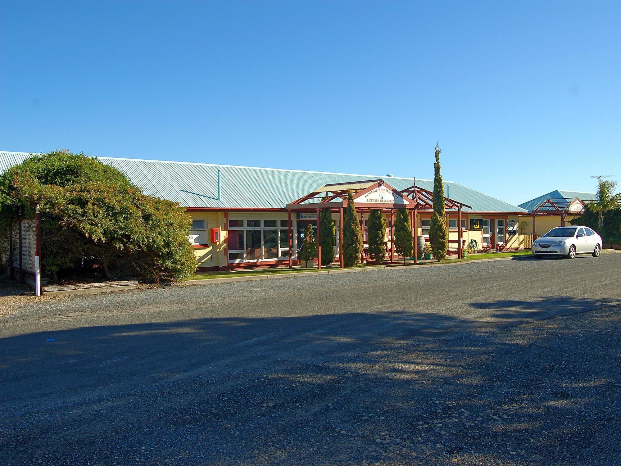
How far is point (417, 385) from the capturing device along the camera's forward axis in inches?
231

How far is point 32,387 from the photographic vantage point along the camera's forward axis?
5.98 meters

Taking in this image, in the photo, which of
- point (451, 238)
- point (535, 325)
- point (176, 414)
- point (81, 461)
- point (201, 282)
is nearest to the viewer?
point (81, 461)

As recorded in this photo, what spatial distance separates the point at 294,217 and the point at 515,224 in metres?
18.0

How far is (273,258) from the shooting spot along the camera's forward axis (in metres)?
23.9

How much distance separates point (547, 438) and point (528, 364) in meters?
2.35

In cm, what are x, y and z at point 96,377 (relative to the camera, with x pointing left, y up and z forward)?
(261, -176, 633)

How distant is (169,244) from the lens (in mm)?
16219

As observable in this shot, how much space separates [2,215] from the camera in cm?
1738

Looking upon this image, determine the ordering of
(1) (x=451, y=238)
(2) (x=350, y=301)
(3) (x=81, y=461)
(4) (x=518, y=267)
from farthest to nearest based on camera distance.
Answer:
(1) (x=451, y=238) > (4) (x=518, y=267) > (2) (x=350, y=301) > (3) (x=81, y=461)

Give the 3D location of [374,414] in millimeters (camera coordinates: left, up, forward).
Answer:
(-619, -1751, 5027)

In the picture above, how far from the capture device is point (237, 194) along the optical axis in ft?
77.7

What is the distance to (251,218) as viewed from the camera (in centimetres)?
2308

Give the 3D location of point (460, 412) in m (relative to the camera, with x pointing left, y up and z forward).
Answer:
(-1.45, -1.74, 5.04)

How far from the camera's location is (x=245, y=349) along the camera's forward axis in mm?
7637

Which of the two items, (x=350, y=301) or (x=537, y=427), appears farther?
(x=350, y=301)

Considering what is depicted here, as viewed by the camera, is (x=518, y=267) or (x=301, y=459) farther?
(x=518, y=267)

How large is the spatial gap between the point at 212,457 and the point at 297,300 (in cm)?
841

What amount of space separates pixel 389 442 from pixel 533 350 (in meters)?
3.89

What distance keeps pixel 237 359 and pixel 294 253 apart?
1756 centimetres

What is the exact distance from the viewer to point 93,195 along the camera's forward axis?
1473cm

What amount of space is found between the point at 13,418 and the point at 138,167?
20525 mm

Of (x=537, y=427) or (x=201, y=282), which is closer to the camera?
(x=537, y=427)
